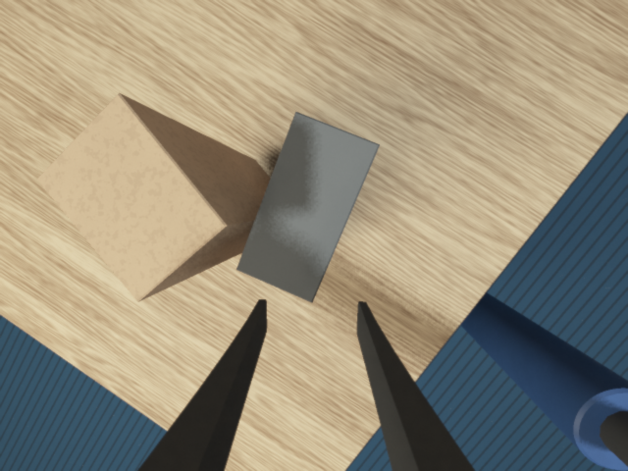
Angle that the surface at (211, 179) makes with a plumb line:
0°
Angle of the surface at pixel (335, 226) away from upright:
90°
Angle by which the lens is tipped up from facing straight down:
9°
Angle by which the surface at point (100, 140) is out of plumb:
90°
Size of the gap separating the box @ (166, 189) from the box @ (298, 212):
0.6 cm
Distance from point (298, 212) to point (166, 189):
6.0 cm
